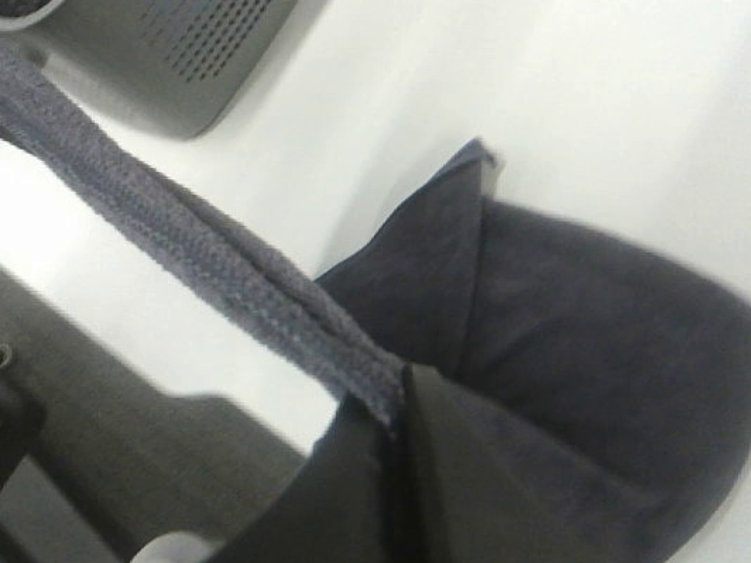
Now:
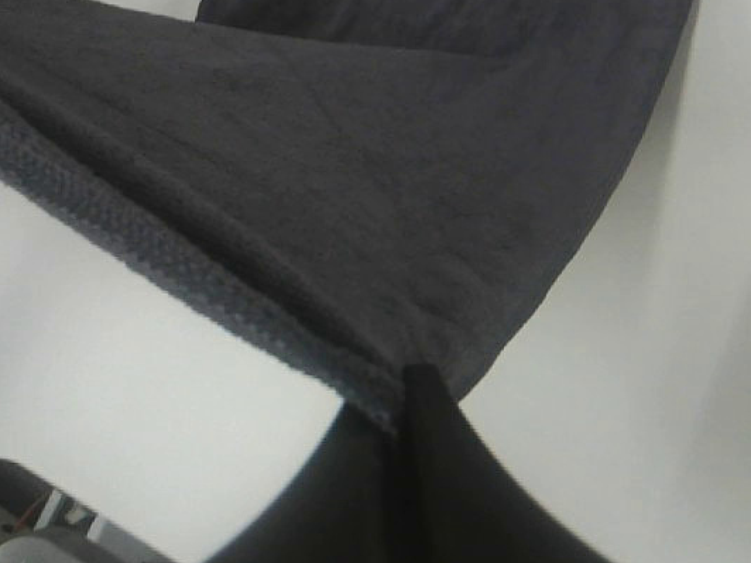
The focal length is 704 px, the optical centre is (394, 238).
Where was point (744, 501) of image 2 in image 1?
out of view
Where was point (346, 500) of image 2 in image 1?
on the gripper
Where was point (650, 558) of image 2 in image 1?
out of view
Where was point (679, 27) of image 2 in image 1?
out of view
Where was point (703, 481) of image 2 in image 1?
out of view
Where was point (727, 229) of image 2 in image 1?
out of view
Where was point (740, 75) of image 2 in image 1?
out of view
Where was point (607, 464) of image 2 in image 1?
out of view
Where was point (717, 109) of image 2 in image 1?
out of view
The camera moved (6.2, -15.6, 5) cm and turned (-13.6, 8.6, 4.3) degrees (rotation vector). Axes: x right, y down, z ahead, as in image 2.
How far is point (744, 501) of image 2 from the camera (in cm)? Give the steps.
Match in image 1: out of view, so can't triangulate
Depth by eye ≈ 38.0 cm
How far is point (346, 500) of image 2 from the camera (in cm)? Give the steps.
Match in image 1: it moves with the camera, so can't triangulate
Depth by eye ≈ 7.8 cm
